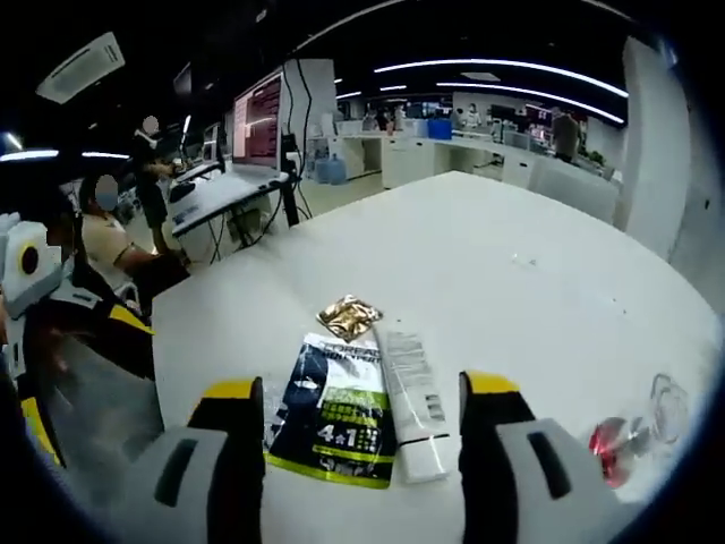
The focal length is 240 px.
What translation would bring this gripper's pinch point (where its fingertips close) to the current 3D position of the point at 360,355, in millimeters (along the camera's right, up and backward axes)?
(-11, -37, -123)

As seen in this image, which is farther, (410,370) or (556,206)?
(556,206)

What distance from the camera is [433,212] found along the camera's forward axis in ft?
1.849

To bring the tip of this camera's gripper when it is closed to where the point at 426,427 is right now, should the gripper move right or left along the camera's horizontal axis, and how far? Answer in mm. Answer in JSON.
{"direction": "right", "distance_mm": 41}

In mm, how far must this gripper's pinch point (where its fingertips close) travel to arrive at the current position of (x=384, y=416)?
100

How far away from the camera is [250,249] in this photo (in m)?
0.477

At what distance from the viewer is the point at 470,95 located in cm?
363.4

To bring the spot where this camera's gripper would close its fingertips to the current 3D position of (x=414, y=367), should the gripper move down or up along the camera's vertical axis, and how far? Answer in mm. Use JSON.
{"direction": "down", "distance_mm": 35}

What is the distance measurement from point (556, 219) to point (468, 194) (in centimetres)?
30.4

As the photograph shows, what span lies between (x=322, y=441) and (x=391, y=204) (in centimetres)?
56.9

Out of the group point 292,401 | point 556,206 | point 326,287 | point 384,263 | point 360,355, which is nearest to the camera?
point 292,401

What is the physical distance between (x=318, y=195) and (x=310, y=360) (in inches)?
120.70

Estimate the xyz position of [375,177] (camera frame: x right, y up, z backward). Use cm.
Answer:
(24.3, 152.5, -365.6)

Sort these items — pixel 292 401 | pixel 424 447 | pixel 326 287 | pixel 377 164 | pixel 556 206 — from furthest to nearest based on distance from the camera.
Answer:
pixel 377 164
pixel 556 206
pixel 326 287
pixel 292 401
pixel 424 447

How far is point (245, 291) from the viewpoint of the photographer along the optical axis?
36.1cm

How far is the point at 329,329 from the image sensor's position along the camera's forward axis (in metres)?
0.287

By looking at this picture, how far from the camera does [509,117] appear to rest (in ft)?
10.614

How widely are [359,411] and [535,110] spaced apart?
17.157 ft

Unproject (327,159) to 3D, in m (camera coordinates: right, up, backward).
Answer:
(-0.505, 1.740, -3.389)

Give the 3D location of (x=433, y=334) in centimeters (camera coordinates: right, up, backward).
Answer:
(8.6, -7.6, -26.7)

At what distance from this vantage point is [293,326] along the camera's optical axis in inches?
11.60

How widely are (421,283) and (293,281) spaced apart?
0.201 m

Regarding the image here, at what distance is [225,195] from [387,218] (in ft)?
1.196

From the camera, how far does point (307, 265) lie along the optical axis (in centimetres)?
40.9

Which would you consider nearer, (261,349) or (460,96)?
(261,349)

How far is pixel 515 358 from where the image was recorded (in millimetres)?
219
